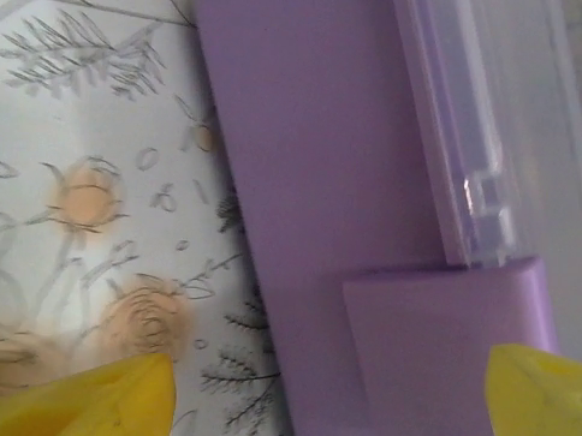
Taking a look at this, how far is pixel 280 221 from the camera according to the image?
0.475 feet

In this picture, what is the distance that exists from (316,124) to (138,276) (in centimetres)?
6.3

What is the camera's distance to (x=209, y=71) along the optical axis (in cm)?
14.9

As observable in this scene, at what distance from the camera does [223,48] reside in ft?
0.470

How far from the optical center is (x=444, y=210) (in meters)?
0.110

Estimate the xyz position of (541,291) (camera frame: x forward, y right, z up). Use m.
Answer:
(0.104, 0.058, -0.017)

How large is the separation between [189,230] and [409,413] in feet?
0.268

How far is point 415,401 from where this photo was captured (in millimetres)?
123

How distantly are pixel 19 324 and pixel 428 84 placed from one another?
0.342ft

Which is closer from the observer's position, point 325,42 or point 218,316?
point 325,42

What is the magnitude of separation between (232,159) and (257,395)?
7.9cm

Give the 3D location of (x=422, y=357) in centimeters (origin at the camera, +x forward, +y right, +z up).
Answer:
(11.9, 3.4, -3.6)

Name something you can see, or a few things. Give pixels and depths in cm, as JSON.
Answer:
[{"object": "purple latch", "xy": [450, 357], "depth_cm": 11.4}]

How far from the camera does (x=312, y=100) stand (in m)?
0.128

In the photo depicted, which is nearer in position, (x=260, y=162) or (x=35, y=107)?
(x=35, y=107)

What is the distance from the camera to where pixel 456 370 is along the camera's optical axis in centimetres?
11.4

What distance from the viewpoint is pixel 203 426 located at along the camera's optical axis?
139 mm

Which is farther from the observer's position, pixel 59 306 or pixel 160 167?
pixel 160 167
